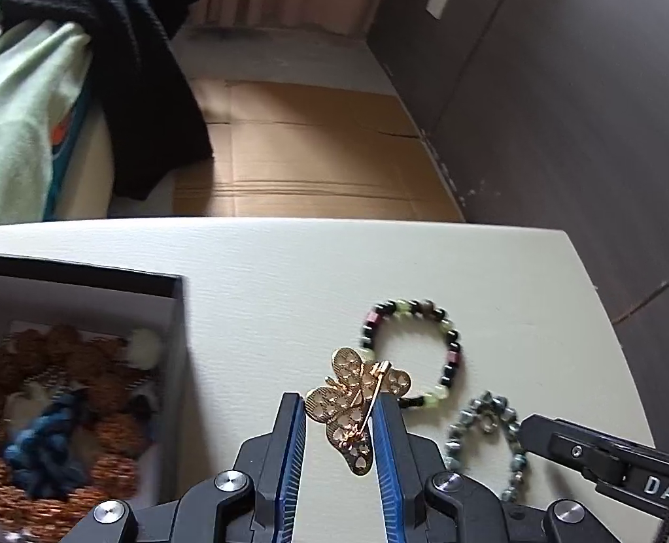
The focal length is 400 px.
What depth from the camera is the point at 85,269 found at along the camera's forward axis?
130mm

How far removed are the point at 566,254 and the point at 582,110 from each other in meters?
0.508

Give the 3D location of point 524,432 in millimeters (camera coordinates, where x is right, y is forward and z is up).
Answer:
(95, 172, -78)

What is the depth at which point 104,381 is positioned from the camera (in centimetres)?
13.6

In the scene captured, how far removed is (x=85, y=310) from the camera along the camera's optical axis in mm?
145

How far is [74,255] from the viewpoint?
0.190 metres

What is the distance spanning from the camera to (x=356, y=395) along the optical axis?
0.124 m

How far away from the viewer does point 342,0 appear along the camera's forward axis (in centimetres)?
123.9

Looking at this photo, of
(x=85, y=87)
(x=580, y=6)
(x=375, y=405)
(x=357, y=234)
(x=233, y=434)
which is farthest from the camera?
(x=580, y=6)

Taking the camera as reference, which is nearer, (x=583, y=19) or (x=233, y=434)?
(x=233, y=434)

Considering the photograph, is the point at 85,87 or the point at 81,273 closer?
the point at 81,273

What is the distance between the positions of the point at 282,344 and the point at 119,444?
0.310 ft

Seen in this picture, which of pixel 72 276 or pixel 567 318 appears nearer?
pixel 72 276

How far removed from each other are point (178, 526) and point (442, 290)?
211 millimetres

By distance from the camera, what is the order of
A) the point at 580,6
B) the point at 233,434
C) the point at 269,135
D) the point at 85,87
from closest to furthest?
1. the point at 233,434
2. the point at 85,87
3. the point at 580,6
4. the point at 269,135

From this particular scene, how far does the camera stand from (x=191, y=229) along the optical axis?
220 mm

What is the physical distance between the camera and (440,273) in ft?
0.822

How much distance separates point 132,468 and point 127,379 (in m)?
0.038

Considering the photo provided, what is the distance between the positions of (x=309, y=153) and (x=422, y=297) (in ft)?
2.649

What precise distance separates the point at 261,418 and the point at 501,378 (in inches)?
5.51

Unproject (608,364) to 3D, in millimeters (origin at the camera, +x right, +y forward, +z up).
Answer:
(205, 245, -66)

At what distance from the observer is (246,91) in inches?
42.19

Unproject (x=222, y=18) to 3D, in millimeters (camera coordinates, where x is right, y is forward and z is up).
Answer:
(-392, 1184, 903)
